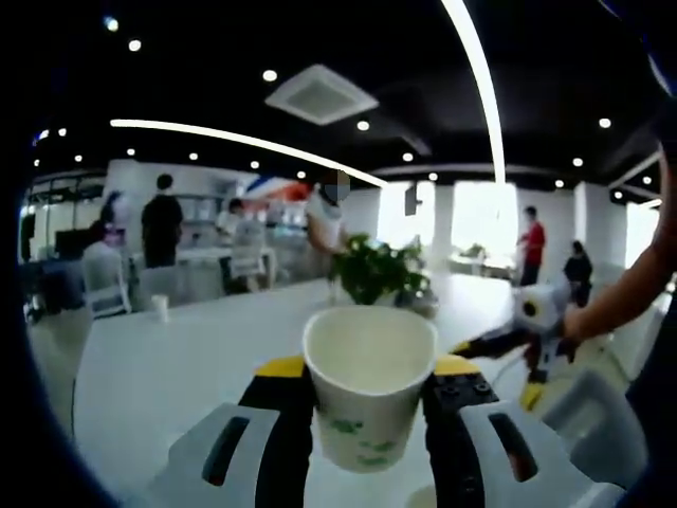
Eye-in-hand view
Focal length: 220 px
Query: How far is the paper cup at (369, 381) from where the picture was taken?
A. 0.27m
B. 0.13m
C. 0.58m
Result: B
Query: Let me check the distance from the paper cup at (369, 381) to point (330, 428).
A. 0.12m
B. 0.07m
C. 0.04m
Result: C
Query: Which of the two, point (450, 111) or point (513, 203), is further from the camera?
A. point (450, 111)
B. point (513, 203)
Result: B
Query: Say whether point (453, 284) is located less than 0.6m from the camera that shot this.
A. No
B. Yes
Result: A
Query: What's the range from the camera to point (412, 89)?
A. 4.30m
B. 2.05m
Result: B
